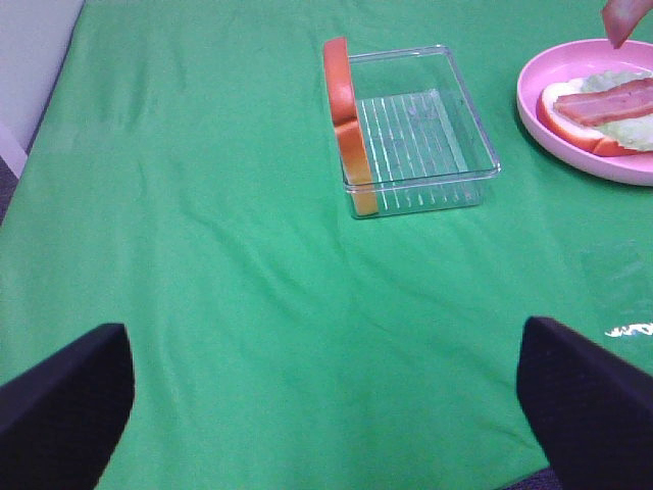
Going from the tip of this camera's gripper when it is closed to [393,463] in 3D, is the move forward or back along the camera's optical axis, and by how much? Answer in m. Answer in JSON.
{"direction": "forward", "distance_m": 0.209}

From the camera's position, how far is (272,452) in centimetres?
33.9

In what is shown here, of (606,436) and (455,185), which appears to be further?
(455,185)

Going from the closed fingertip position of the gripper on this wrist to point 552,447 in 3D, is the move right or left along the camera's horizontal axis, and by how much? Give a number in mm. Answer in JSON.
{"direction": "right", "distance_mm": 48}

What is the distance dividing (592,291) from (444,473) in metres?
0.186

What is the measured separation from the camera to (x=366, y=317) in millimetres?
396

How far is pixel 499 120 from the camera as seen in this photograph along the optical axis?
0.532 metres

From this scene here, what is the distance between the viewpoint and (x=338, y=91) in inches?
14.88

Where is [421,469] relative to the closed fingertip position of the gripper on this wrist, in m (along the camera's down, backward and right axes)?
(0.127, -0.206, 0.063)

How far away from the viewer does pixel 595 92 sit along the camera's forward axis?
49.9 centimetres

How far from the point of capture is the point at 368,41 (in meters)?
0.642

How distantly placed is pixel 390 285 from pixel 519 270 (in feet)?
0.351

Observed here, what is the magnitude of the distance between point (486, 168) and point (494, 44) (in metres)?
0.251

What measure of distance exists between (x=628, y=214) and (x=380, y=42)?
35.3 cm

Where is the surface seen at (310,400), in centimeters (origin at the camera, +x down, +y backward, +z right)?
(12.6, -35.9, -1.0)

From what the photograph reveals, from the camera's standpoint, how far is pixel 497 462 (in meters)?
0.326

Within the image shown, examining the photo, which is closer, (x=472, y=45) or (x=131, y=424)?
(x=131, y=424)

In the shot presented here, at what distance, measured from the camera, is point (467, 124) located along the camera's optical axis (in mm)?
483

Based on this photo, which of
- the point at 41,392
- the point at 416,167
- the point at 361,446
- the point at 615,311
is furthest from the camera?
the point at 416,167

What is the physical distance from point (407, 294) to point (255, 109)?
287mm

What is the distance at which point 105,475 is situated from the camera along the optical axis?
1.104ft

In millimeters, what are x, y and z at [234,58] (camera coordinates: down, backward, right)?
(-206, -636, -114)

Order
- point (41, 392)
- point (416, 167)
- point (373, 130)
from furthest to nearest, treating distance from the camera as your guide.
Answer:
point (373, 130)
point (416, 167)
point (41, 392)

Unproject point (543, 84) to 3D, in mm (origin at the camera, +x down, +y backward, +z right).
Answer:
(-149, -547, 235)

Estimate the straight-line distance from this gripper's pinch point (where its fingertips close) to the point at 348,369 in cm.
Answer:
26.3

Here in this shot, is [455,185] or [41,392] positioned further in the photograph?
[455,185]

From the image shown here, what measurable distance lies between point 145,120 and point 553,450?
55.0 centimetres
